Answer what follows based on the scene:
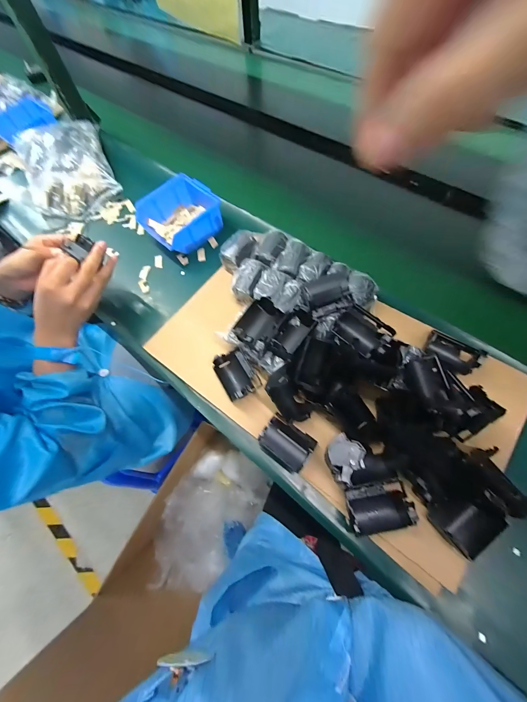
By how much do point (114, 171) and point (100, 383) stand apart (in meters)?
0.492

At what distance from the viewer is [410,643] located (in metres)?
0.190

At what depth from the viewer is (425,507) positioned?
1.033ft

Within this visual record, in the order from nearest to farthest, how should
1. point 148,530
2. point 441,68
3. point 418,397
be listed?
1. point 441,68
2. point 418,397
3. point 148,530

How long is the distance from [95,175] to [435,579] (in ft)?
3.003

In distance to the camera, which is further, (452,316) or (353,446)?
(452,316)

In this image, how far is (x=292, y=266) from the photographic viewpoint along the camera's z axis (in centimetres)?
43.3

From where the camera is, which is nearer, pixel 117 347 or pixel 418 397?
pixel 418 397

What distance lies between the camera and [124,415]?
56.7 centimetres

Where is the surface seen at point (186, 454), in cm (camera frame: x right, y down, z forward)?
(-24.9, 33.6, 84.5)

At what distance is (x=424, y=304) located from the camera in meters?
0.549

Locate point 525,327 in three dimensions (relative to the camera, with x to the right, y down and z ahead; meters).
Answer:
(0.413, -0.037, 0.410)

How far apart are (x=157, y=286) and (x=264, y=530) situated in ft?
1.716

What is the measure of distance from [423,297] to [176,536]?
0.989 metres

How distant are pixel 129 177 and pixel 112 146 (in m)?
0.135

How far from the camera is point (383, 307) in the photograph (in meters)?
0.422

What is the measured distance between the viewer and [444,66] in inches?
2.79

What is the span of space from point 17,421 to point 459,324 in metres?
0.751

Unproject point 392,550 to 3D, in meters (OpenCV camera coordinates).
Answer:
(0.154, 0.239, 0.310)

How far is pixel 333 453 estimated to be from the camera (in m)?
0.299

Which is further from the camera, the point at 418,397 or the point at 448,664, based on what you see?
the point at 418,397

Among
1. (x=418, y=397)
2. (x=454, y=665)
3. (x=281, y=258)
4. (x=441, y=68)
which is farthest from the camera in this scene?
(x=281, y=258)

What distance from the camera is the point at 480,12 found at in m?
0.062
